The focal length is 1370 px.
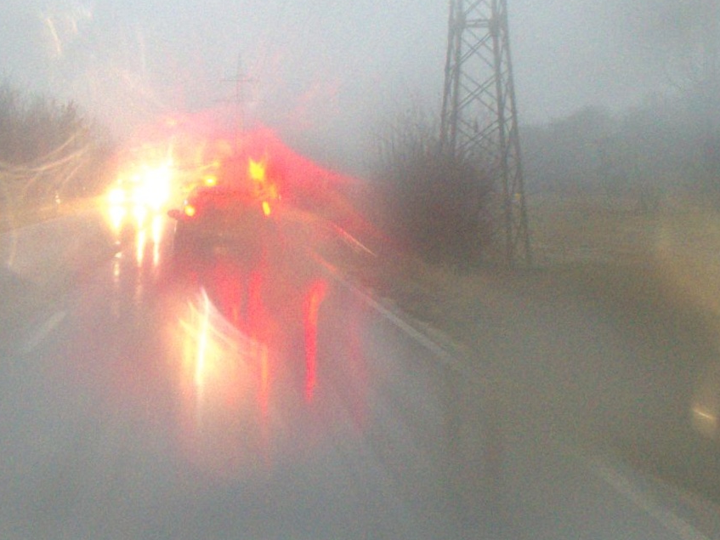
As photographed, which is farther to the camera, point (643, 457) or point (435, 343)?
point (435, 343)

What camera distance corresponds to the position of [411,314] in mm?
16519

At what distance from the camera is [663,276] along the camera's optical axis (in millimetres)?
8582

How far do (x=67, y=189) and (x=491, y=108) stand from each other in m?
32.2

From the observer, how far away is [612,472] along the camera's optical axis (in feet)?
25.6

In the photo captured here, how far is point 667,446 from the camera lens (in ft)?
27.0

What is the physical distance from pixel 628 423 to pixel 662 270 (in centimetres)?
93

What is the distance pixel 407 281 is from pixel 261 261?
2530 mm

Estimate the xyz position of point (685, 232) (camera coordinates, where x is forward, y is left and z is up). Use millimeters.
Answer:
(8679, -1997, 225)

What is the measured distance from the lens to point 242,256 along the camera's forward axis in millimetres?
19557

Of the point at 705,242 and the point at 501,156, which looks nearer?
the point at 705,242

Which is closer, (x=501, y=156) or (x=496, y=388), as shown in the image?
(x=496, y=388)

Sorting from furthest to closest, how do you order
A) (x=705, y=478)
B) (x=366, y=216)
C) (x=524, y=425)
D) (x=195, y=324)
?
(x=366, y=216)
(x=195, y=324)
(x=524, y=425)
(x=705, y=478)

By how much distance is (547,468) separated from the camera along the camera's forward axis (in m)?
7.46

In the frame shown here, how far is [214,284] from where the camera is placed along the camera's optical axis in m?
19.5

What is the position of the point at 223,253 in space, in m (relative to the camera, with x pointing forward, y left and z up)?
(19.55, 1.95, 0.21)

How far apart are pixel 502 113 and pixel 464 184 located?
5.86 ft

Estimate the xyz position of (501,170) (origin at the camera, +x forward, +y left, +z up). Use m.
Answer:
(29.23, -2.97, 2.01)

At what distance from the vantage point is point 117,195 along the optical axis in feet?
240

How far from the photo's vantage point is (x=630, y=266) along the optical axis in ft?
29.0

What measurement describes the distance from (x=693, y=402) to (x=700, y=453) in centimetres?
78

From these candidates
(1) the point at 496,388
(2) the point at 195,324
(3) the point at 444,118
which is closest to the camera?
(1) the point at 496,388

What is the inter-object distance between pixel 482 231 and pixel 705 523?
23.4 metres
